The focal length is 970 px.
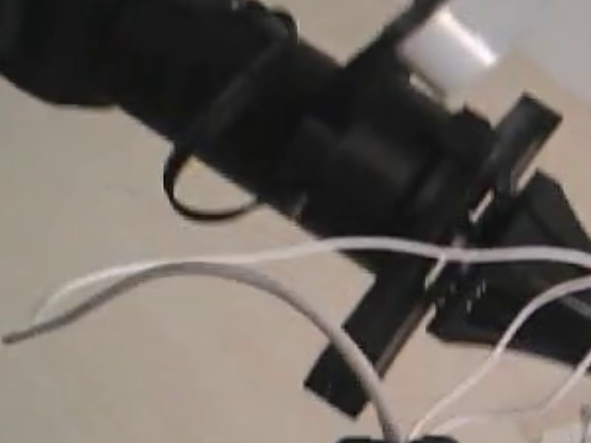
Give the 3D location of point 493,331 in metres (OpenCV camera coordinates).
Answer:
(0.071, 0.040, 0.344)

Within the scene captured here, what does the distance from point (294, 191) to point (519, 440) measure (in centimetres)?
40.1

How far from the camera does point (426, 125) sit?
332 mm

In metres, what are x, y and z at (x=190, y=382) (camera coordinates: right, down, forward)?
(-0.074, 0.115, 0.700)

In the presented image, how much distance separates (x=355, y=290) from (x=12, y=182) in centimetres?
30.2

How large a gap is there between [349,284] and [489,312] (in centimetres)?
43.2

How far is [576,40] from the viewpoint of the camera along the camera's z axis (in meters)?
0.911

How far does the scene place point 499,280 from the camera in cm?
33.1

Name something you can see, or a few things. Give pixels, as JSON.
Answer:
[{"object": "cable", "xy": [188, 270]}]

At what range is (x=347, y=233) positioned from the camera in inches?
13.38

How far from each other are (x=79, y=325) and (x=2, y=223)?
127 mm

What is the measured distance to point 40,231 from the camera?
31.46 inches

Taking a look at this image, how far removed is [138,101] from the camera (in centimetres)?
36.1

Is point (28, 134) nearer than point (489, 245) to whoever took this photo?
No

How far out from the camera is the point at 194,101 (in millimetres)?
350

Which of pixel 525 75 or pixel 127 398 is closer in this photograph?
pixel 127 398

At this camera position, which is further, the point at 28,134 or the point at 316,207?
the point at 28,134

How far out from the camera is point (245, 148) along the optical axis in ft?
1.147
